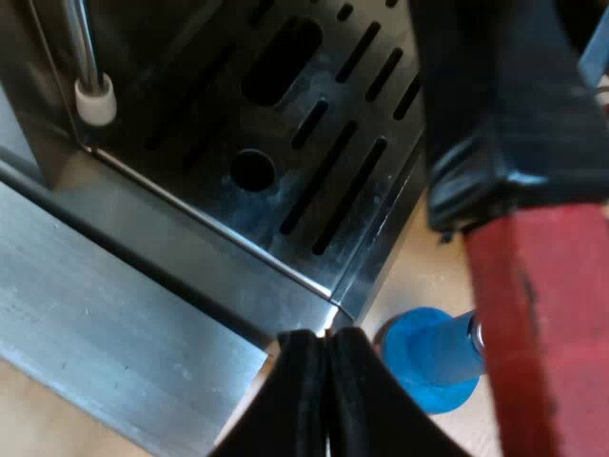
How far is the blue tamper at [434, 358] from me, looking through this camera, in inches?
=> 9.9 in
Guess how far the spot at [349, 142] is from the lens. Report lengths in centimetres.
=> 25.6 cm
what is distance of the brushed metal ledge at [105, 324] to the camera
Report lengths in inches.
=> 8.2 in
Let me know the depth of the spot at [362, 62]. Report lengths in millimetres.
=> 272 mm
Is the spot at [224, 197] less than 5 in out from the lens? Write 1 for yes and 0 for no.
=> 0
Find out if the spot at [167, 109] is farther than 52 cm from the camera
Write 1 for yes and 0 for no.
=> 0
